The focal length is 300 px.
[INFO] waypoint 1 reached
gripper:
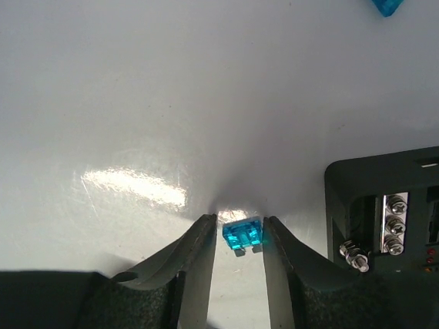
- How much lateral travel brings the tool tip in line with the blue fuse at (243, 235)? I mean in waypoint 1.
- Around 0.5 centimetres to the right.
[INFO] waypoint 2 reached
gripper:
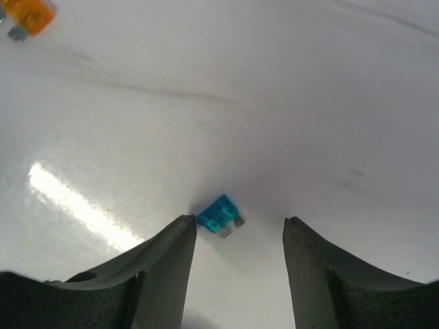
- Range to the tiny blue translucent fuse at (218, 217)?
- The depth is 15.0 centimetres.
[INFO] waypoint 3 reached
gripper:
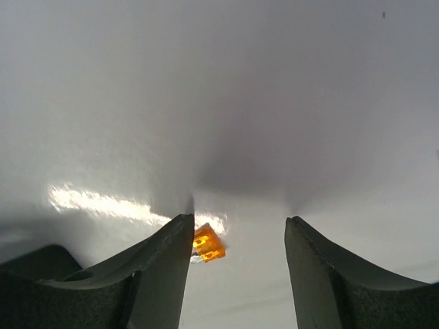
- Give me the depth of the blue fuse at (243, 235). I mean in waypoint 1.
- Roughly 14.6 centimetres.
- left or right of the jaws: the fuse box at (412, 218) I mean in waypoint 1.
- It's right for the fuse box at (412, 218).
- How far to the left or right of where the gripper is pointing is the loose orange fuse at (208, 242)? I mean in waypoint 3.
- For the loose orange fuse at (208, 242): 1.4 centimetres to the left.
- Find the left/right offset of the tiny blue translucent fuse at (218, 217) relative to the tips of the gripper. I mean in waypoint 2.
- Around 0.7 centimetres to the left.
